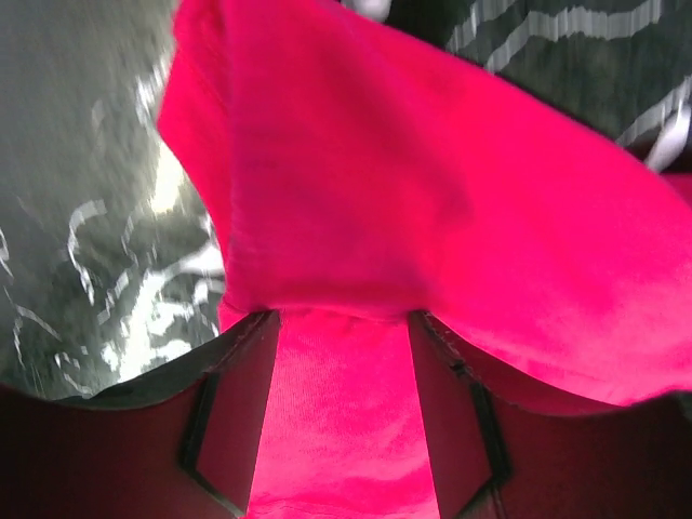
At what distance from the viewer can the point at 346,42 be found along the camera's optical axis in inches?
3.92

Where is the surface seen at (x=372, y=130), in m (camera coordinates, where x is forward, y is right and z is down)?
(0.113, 0.007, -0.036)

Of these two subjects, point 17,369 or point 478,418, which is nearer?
point 478,418

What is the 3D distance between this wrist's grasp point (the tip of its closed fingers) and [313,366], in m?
0.02

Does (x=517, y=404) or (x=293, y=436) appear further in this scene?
(x=293, y=436)

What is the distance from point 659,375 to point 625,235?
7.8cm

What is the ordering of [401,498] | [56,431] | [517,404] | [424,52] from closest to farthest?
[56,431]
[517,404]
[424,52]
[401,498]

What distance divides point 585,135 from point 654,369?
0.361ft

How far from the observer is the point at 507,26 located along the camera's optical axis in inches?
4.08

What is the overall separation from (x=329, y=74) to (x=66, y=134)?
0.07 meters

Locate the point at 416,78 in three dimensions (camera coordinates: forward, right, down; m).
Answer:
(0.106, 0.017, -0.047)

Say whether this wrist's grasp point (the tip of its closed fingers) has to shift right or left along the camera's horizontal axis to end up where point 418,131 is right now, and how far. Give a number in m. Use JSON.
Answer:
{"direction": "right", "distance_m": 0.021}

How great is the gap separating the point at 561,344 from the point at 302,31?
0.14 meters

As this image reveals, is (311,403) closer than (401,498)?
Yes

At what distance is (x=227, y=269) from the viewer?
0.13 meters

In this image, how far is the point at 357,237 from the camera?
12.8cm

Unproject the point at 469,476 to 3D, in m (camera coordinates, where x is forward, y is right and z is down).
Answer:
(0.078, 0.023, 0.040)

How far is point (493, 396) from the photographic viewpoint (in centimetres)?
7.2

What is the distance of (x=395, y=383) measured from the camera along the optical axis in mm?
164

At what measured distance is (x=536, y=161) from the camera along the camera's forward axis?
0.394 ft

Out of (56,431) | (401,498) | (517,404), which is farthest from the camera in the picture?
(401,498)

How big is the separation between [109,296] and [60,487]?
112 millimetres

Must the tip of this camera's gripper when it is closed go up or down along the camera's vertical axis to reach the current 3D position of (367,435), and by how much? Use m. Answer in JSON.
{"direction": "down", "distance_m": 0.052}

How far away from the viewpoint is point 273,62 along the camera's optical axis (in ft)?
0.33

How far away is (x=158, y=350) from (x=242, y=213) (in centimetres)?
7.7

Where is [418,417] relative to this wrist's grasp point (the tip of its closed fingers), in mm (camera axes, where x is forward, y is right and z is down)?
(26, 32, 45)

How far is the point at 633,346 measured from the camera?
0.523ft
